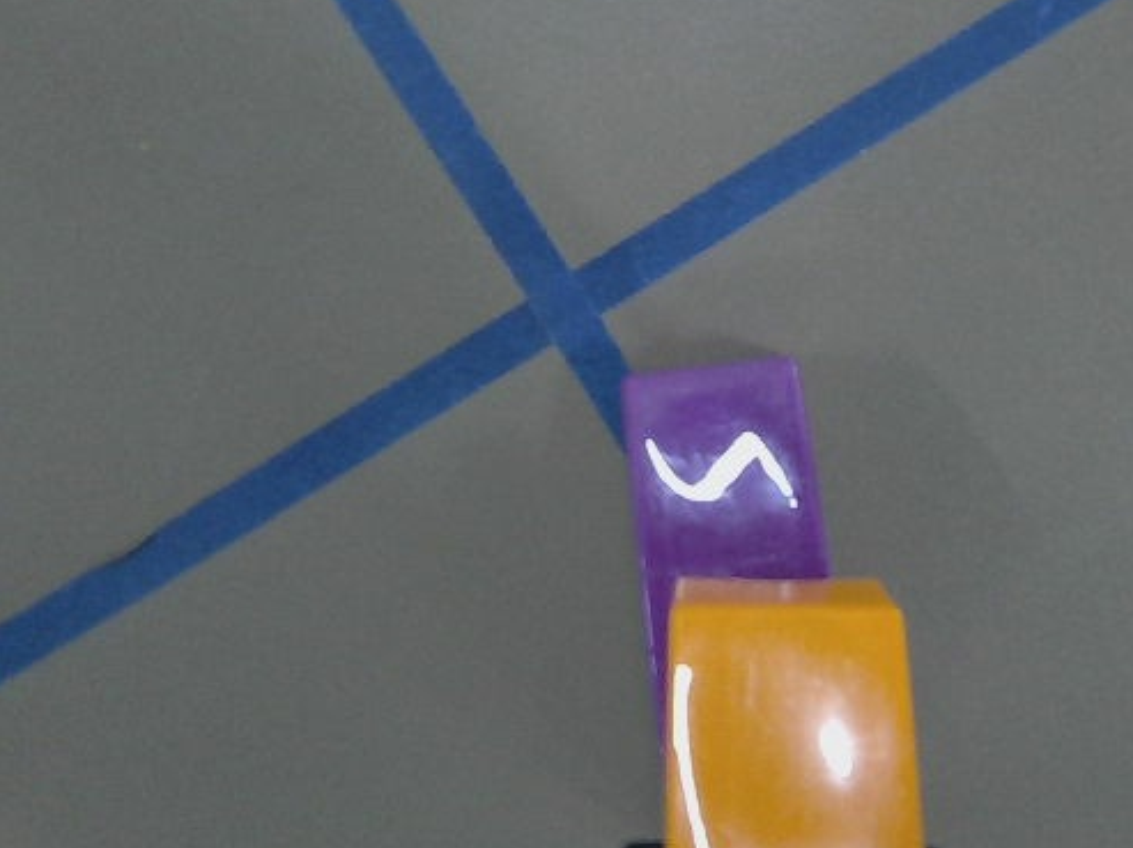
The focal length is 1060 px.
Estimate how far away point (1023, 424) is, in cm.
20.5
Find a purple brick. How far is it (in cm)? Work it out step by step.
Position in the image: (722, 469)
Endpoints: (639, 548), (824, 527)
Span in pixels = √((824 − 639)² + (548 − 527)²) = 186 px
Actual span ≈ 3.3 cm
Distance = focal length × actual span / span in pixels = 1060 × 3.3 / 186 = 18.8 cm
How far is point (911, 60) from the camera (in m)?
0.204
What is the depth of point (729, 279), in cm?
20.4
